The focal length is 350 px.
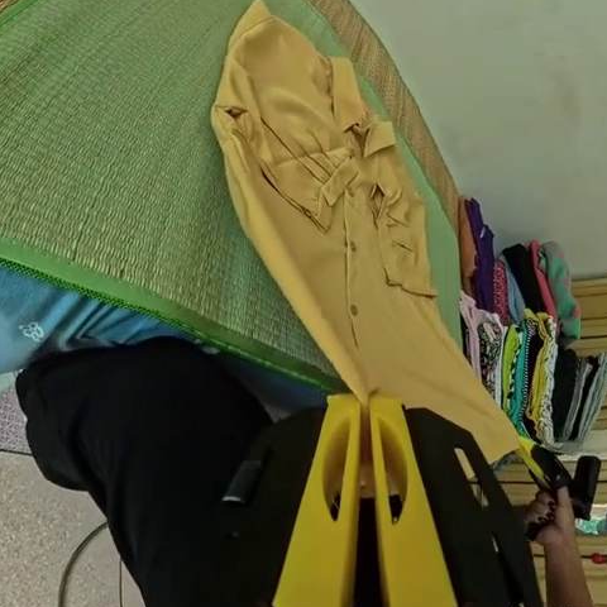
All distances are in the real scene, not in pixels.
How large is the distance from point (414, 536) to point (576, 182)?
6.052 feet

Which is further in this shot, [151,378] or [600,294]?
[600,294]

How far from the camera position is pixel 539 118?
43.93 inches

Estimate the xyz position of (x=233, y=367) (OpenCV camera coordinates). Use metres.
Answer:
(-0.081, 0.069, 0.399)

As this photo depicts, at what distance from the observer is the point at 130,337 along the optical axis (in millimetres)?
341

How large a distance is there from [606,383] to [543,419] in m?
0.710

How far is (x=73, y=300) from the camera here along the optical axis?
275mm

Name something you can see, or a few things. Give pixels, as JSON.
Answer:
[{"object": "yellow short sleeve shirt", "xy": [329, 211]}]

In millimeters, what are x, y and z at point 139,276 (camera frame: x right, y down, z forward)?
(-144, -30, 307)

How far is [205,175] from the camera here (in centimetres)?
40.5

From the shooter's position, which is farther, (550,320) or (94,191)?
(550,320)

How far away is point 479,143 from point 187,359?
57.21 inches

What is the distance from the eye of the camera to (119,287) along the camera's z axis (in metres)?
0.289

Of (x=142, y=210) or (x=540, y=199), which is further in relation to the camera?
(x=540, y=199)

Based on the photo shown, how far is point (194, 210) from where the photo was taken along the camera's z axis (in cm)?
38.0

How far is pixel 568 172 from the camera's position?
1280mm

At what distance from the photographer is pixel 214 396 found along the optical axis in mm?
301

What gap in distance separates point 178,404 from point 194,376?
0.034 m
